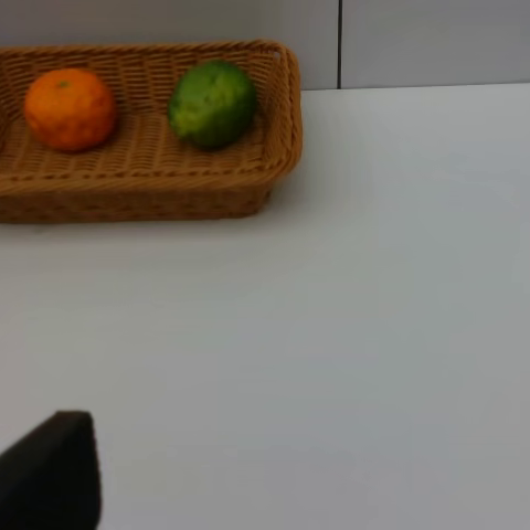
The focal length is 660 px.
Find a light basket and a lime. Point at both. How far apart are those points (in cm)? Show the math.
Light basket: at (122, 199), depth ≈ 51.5 cm
Lime: at (212, 102), depth ≈ 55.9 cm
Offset in the image plane ≈ 10.7 cm
Depth offset = 55.9 - 51.5 = 4.4 cm
Distance = sqrt(offset in the image plane^2 + depth offset^2) = sqrt(10.7^2 + 4.4^2) = 11.6 cm
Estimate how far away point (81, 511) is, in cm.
10.9
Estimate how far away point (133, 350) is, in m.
0.461
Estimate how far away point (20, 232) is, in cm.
54.7
